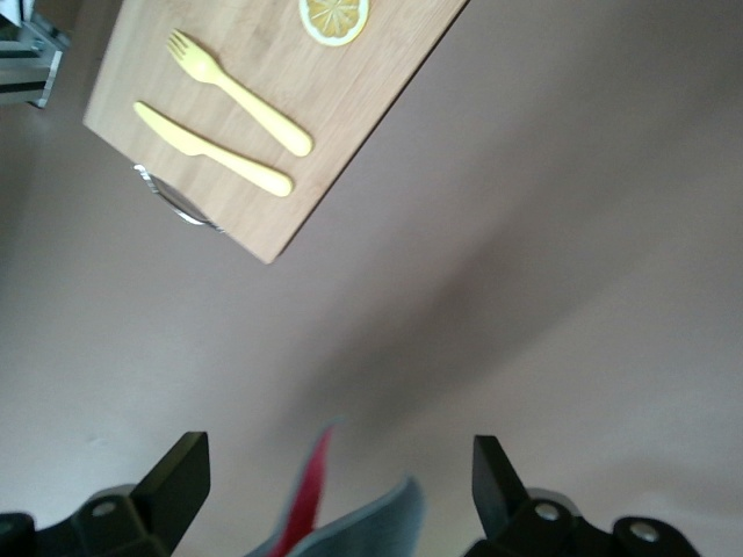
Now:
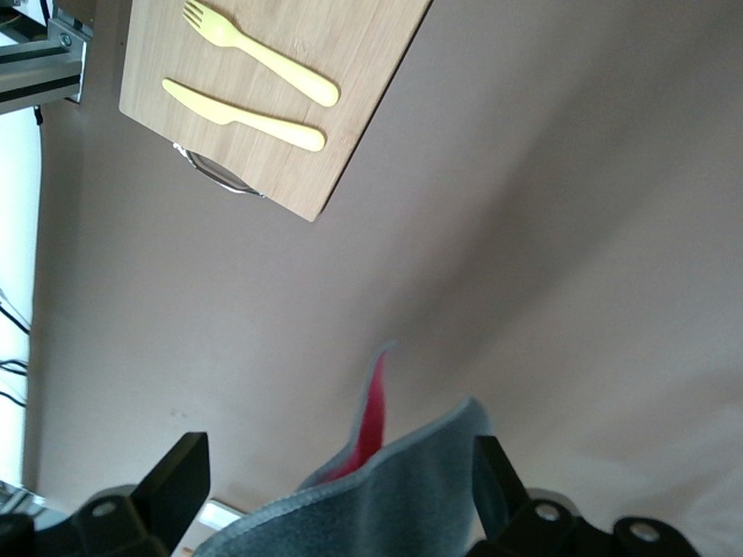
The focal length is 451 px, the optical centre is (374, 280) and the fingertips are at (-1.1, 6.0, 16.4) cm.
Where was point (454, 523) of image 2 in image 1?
out of view
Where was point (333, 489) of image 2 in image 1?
out of view
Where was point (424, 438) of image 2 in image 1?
[354, 523]
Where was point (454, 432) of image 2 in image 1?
[385, 517]
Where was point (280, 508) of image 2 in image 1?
out of view
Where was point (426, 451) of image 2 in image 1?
[354, 537]
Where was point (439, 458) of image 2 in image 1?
[366, 544]
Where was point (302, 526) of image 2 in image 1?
out of view
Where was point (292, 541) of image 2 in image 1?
out of view
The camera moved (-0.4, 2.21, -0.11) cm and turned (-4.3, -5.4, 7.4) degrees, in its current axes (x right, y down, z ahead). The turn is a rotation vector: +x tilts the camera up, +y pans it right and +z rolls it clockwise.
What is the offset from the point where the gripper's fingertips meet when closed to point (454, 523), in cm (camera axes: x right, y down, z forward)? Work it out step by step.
In image 1: out of view, so can't triangulate
Depth by eye ≈ 20.0 cm
Right of the camera = (x − centre x) × depth / focal length = (454 − 374) × 20.0 / 451 = 3.5 cm
Down from the camera = (y − centre y) × depth / focal length = (523 − 280) × 20.0 / 451 = 10.8 cm
Offset = (right, down, depth) − fingertips = (3.5, 10.8, 20.0) − (-1.1, 6.0, 16.4) = (4.6, 4.8, 3.6) cm
Between the fingers? no
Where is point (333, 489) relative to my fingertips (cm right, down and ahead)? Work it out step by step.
In image 1: out of view, so can't triangulate
Depth by eye ≈ 16.3 cm
Right of the camera = (x − centre x) × depth / focal length = (333 − 374) × 16.3 / 451 = -1.5 cm
Down from the camera = (y − centre y) × depth / focal length = (489 − 280) × 16.3 / 451 = 7.6 cm
Offset = (right, down, depth) − fingertips = (-1.5, 7.6, 16.3) − (-1.1, 6.0, 16.4) = (-0.4, 1.6, -0.1) cm
Between the fingers? maybe
